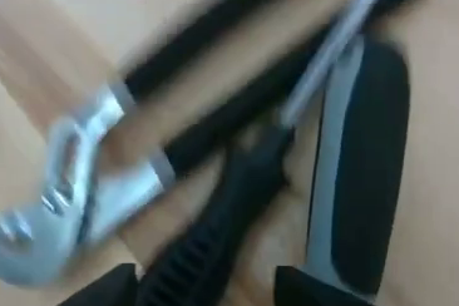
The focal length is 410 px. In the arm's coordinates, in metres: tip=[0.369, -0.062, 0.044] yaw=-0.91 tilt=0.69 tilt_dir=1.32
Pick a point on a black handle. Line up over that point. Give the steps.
Black handle: at (184, 280)
Spot straight below the gripper: (248, 284)
Offset right in the picture ~ -0.015 m
Offset up in the picture ~ 0.002 m
Picture right, in the arm's axes = (cos(yaw), sin(yaw)) = (cos(-0.91), sin(-0.91)) = (0.614, -0.790)
Picture up, in the arm's axes = (-sin(yaw), cos(yaw)) = (0.790, 0.614)
Move = offset right * picture right + offset up * picture up = -0.015 * (0.614, -0.790) + 0.002 * (0.790, 0.614) = (-0.008, 0.013) m
New position = tip + move = (0.369, -0.062) + (-0.008, 0.013) = (0.361, -0.049) m
Distance to move = sqrt((-0.008)**2 + 0.013**2) = 0.015 m
Lined up to begin with (within 0.02 m)? 0.015 < 0.02, so yes
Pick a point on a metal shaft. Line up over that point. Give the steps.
Metal shaft: at (346, 29)
Spot straight below the gripper: (248, 284)
Offset right in the picture ~ 0.039 m
Offset up in the picture ~ 0.080 m
Picture right, in the arm's axes = (cos(yaw), sin(yaw)) = (cos(-0.91), sin(-0.91)) = (0.614, -0.790)
Picture up, in the arm's axes = (-sin(yaw), cos(yaw)) = (0.790, 0.614)
Move = offset right * picture right + offset up * picture up = 0.039 * (0.614, -0.790) + 0.080 * (0.790, 0.614) = (0.087, 0.018) m
New position = tip + move = (0.369, -0.062) + (0.087, 0.018) = (0.456, -0.044) m
Distance to move = sqrt(0.087**2 + 0.018**2) = 0.089 m
Lined up to begin with (within 0.02 m)? 0.089 >= 0.02, so no
